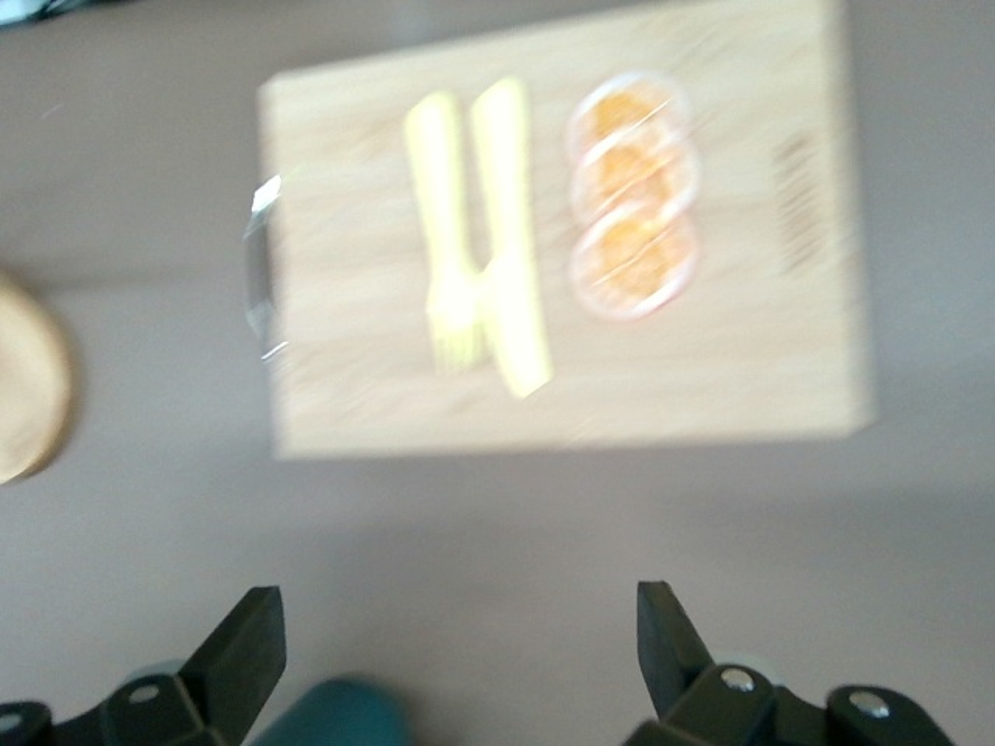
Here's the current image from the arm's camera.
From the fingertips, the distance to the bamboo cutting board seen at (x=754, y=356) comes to 22.7 centimeters.
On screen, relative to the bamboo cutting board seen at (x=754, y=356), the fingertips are lower.
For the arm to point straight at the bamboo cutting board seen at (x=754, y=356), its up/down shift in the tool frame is 5.1 centimeters up.
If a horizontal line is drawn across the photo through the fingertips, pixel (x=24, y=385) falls above it.
